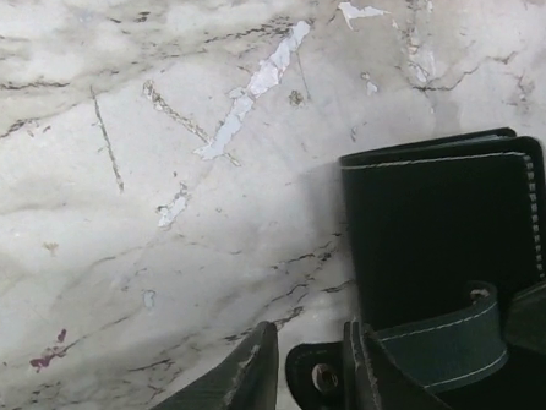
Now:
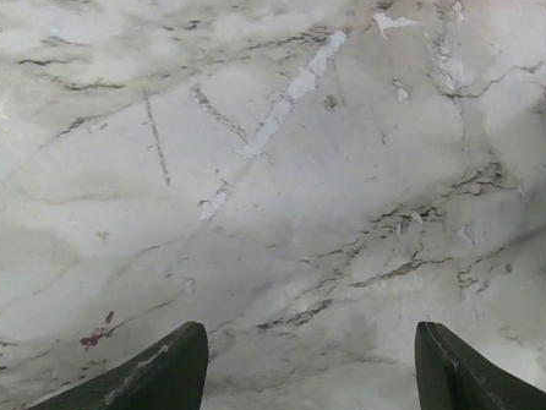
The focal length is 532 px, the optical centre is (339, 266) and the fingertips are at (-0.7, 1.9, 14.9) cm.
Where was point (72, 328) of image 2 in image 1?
[21, 349]
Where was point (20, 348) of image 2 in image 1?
out of view
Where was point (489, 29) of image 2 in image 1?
[460, 19]
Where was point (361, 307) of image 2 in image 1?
[335, 314]
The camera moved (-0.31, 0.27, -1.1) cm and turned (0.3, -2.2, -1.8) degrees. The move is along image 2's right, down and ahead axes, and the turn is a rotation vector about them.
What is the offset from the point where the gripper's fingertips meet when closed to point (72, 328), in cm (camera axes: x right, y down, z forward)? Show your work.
In image 1: (21, 349)
Lens distortion: small
Without the rotation = (21, 349) rotated by (-0.3, 2.2, 1.8) degrees = (45, 341)
Shift in x = 45 - 72 = -27 px
Pixels from centre = 45 - 339 = -294 px
Depth = (focal length · move right - pixels from centre · move ahead) / shift = (532 · (-0.31) - (-294) · (-1.1)) / (-27) = (-164.92 - 323.4) / (-27) = -488.32 / (-27) = 18.1 cm
Right of the camera = (x - centre x) · depth / focal length = (72 - 339) · 18.1 / 532 = -9.1 cm
Down from the camera = (y - centre y) · depth / focal length = (328 - 266) · 18.1 / 532 = 2.1 cm
From the fingertips = (right, down, depth) - fingertips = (-9.1, 2.1, 18.1) - (-0.7, 1.9, 14.9) = (-8.4, 0.2, 3.2) cm
Between the fingers? no
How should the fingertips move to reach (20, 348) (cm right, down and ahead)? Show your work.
In image 1: out of view, so can't triangulate
Depth ≈ 16.9 cm
Right of the camera ≈ -10.3 cm
Down from the camera ≈ 2.6 cm
From the fingertips = (right, down, depth) - fingertips = (-10.3, 2.6, 16.9) - (-0.7, 1.9, 14.9) = (-9.6, 0.7, 2.0) cm
Between the fingers? no
